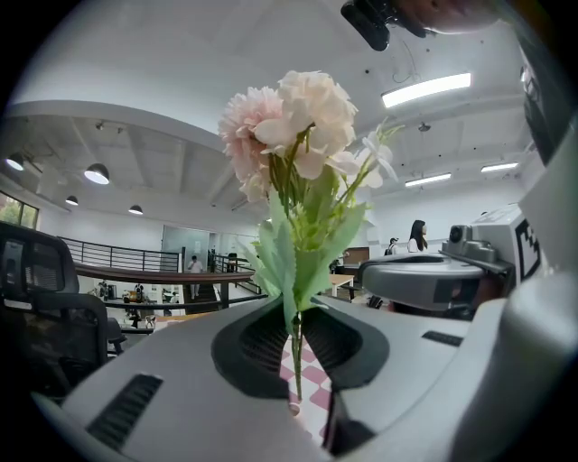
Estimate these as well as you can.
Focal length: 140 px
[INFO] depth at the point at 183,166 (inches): 118.8
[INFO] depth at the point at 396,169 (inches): 119.8
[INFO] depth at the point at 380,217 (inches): 166.0
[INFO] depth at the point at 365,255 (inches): 175.6
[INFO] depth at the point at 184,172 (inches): 128.7
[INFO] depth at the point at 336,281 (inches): 77.4
